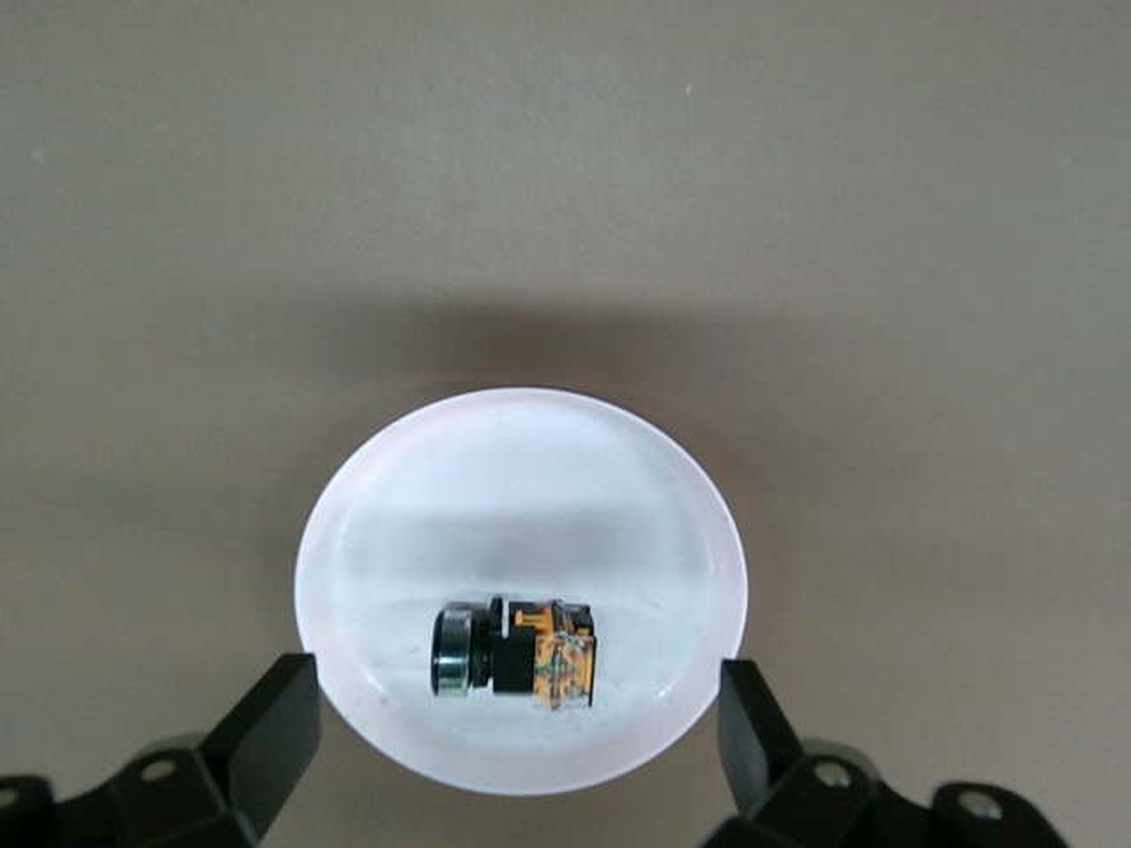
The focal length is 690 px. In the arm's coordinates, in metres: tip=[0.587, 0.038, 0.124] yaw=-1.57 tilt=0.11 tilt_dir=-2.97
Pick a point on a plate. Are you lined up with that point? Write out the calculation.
Plate: pixel (513, 493)
Spot straight below the gripper: (535, 503)
Gap right in the image ≈ -0.009 m
Gap up in the image ≈ 0.004 m
Image right, in the arm's axes = (cos(yaw), sin(yaw)) = (cos(-1.57), sin(-1.57)) = (0.001, -1.000)
Image up, in the arm's axes = (-sin(yaw), cos(yaw)) = (1.000, 0.001)
Move = gap right × image right + gap up × image up = -0.009 × (0.001, -1.000) + 0.004 × (1.000, 0.001) = (0.004, 0.009) m
New position = tip + move = (0.587, 0.038) + (0.004, 0.009) = (0.591, 0.047) m
Distance to move = √(0.004² + 0.009²) = 0.010 m
Lined up (within 0.02 m)? 0.010 < 0.02, so yes
